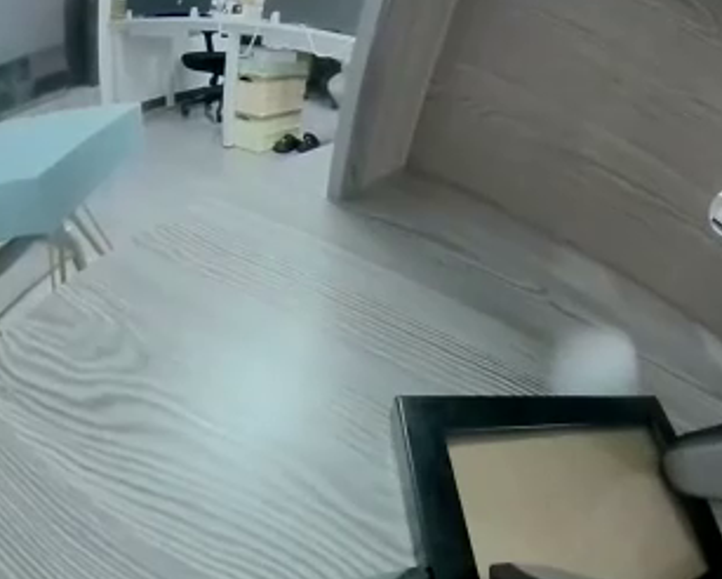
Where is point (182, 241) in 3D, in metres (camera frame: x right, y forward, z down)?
(-0.103, 0.210, -0.031)

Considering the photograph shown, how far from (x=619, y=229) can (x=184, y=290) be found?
358 millimetres

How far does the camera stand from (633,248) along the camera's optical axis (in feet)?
0.967

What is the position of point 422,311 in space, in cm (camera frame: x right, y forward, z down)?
(3.3, 19.3, 1.1)

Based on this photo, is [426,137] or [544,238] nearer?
[544,238]

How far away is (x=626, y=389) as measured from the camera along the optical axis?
0.564 ft

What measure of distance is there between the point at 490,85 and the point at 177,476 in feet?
1.168

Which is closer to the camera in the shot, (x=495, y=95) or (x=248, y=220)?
(x=248, y=220)

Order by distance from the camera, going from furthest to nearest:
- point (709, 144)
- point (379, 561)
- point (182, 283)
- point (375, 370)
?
point (709, 144), point (182, 283), point (375, 370), point (379, 561)

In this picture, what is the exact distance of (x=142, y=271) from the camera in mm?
186

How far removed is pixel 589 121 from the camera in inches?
10.69

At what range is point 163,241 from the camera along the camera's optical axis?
0.208 m

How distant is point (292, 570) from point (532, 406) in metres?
0.106

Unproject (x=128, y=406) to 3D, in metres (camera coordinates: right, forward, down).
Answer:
(-0.091, 0.126, 0.038)

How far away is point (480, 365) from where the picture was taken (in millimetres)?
167

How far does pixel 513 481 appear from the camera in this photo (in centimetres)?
10.5

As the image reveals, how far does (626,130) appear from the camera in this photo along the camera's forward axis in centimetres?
25.7

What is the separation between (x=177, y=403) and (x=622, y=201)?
37.0cm

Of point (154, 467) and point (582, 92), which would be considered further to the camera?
point (582, 92)

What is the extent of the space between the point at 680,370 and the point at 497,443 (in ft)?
0.706

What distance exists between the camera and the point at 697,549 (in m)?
0.077

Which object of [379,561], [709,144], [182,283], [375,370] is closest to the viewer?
[379,561]

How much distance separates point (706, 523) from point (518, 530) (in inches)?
3.90
